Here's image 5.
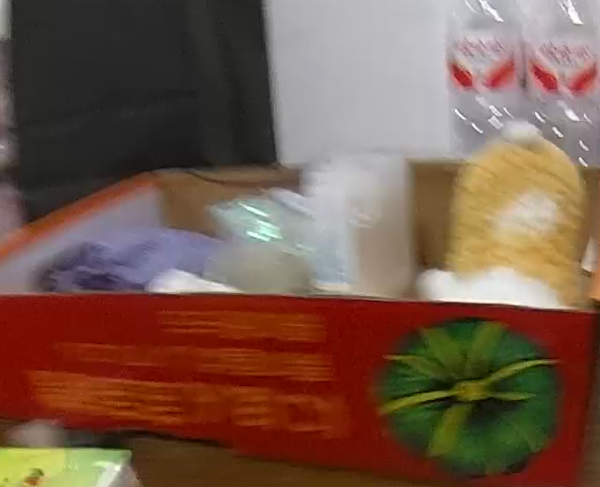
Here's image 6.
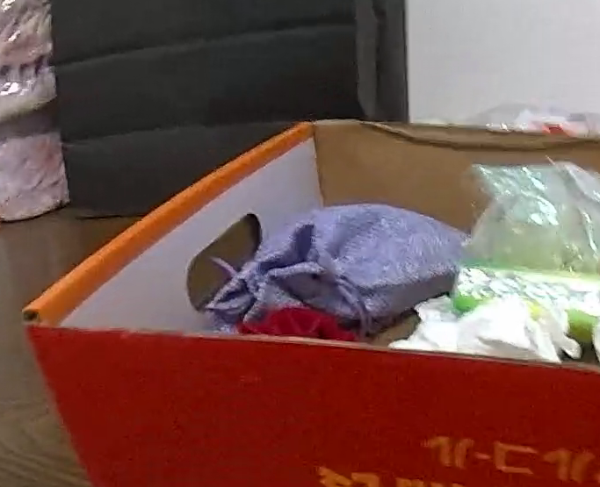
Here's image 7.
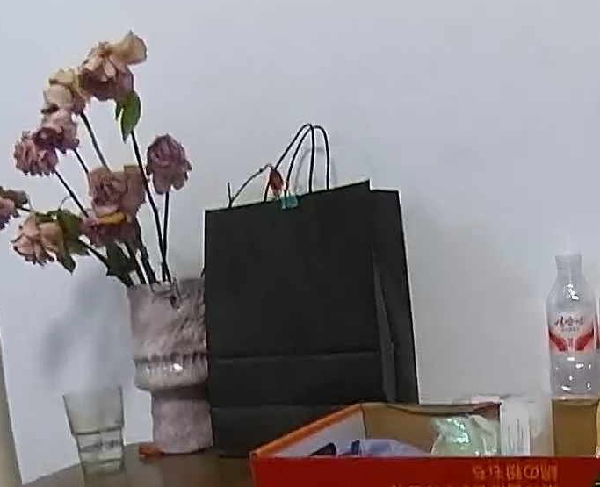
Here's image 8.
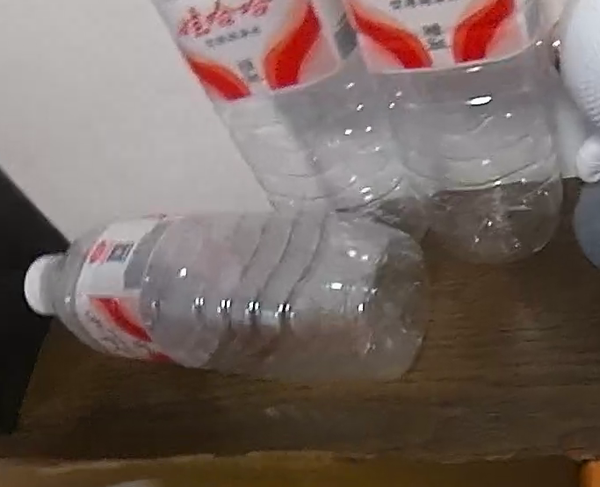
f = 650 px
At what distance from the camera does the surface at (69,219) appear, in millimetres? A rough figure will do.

398

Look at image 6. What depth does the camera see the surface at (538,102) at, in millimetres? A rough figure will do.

476

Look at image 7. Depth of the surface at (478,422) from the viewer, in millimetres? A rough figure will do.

570

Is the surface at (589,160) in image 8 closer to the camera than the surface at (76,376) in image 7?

Yes.

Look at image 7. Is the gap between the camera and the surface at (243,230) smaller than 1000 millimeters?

Yes.

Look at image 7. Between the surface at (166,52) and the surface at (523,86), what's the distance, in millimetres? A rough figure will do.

586

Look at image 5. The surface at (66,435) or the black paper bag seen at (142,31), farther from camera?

black paper bag seen at (142,31)

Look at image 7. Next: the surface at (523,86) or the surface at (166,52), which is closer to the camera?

surface at (523,86)

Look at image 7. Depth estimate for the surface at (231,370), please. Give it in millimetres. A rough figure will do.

834

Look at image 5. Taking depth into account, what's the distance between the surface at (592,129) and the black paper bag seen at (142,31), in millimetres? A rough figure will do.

374

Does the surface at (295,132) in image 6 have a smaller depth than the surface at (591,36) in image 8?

No.

